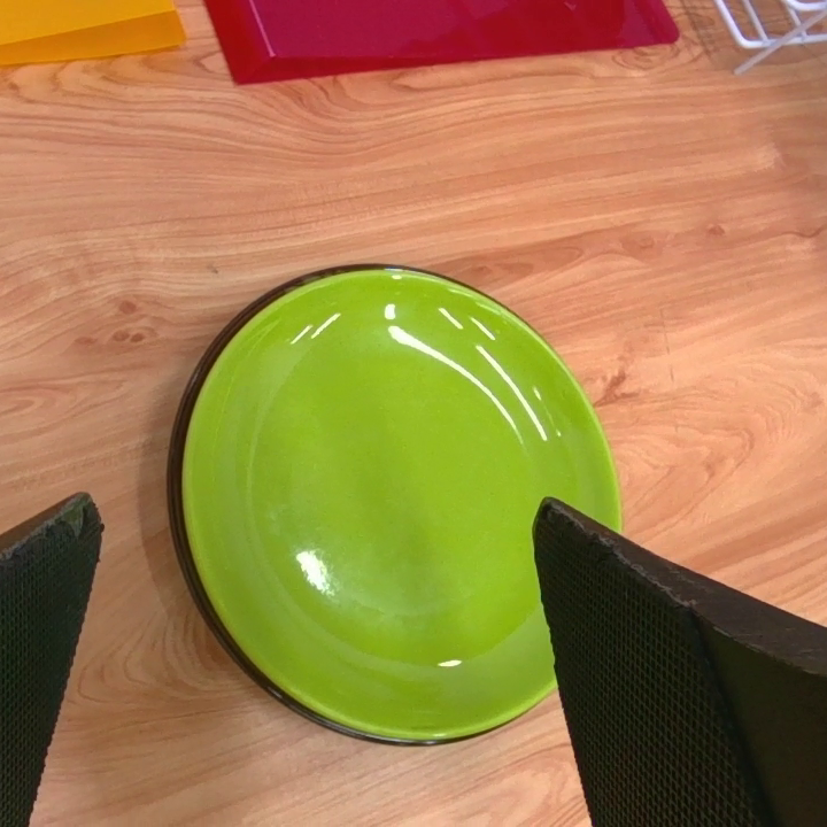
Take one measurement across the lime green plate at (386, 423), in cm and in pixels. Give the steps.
Physical span: about 15.2 cm
Edges: (300, 710), (471, 290)
Span in pixels = sqrt((471 - 300)^2 + (710 - 290)^2) = 453 px
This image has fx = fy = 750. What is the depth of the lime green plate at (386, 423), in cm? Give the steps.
Distance = focal length * physical span / span in pixels = 750 * 15.2 / 453 = 25.2 cm
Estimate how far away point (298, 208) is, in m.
0.285
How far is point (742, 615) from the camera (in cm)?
8.9
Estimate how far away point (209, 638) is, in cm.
23.1
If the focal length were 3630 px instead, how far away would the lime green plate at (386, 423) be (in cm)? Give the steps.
Distance = focal length * physical span / span in pixels = 3630 * 15.2 / 453 = 121.8 cm
